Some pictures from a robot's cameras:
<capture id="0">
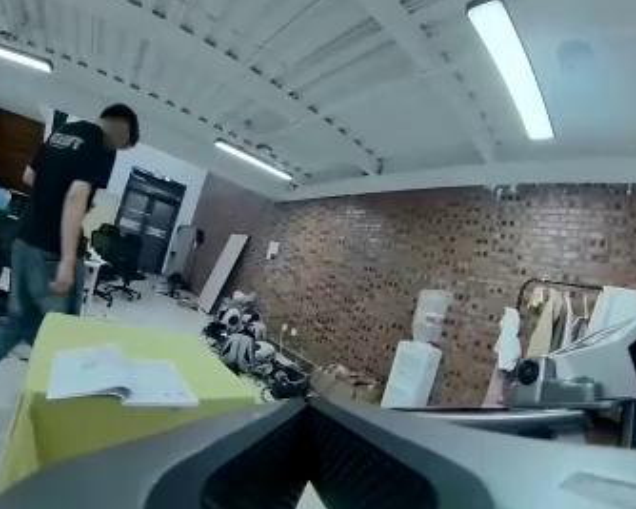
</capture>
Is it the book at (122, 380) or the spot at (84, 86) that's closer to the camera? The book at (122, 380).
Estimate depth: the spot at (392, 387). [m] 2.42 metres.
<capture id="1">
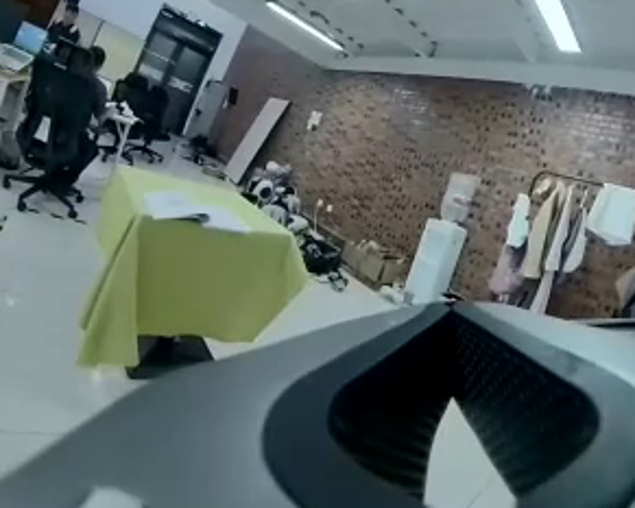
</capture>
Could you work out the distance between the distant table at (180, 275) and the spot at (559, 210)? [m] 2.19 metres.
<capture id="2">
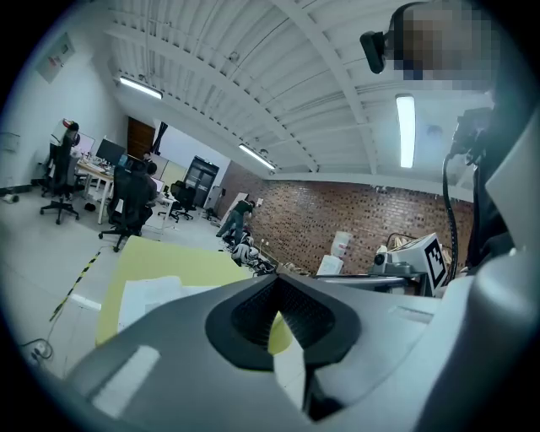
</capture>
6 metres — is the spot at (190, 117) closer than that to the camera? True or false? True.
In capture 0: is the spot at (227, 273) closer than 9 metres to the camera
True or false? True.
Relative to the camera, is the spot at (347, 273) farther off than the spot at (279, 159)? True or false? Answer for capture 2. False.
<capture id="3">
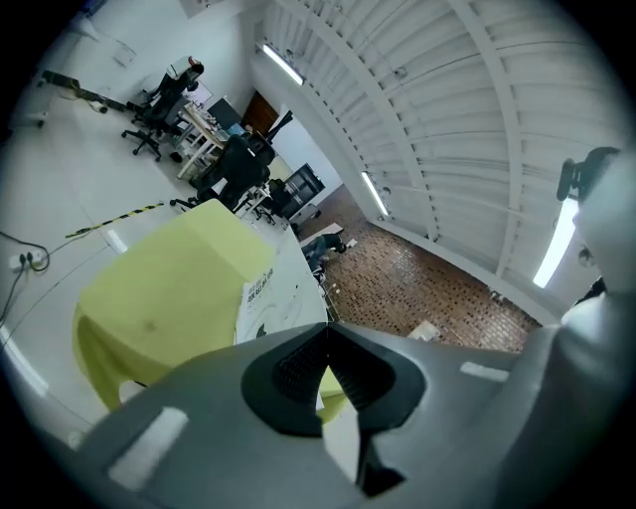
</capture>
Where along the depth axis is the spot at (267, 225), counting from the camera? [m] 3.98 metres.
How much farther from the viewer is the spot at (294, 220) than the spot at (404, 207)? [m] 3.51 metres.
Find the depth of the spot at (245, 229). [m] 0.59 metres.
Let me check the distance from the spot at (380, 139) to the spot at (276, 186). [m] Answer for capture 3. 2.76 metres.
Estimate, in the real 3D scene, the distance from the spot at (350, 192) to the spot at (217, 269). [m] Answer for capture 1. 3.35 metres.
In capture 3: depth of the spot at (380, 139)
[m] 2.28 metres.
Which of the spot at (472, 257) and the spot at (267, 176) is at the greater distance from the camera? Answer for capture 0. The spot at (267, 176).
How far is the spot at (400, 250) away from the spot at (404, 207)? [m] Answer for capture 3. 1.09 metres.
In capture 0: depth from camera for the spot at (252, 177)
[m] 4.92 metres.
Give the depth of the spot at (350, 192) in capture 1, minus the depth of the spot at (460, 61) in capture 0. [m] 2.72 metres.
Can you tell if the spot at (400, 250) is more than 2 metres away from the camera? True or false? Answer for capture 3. True.
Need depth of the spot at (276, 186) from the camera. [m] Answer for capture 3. 3.78 metres.
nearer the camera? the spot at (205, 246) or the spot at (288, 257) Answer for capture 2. The spot at (205, 246).
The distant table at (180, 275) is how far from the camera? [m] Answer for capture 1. 1.22 metres.
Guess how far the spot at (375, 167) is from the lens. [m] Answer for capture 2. 2.10 metres.
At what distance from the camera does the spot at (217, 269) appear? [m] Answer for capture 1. 1.29 metres.
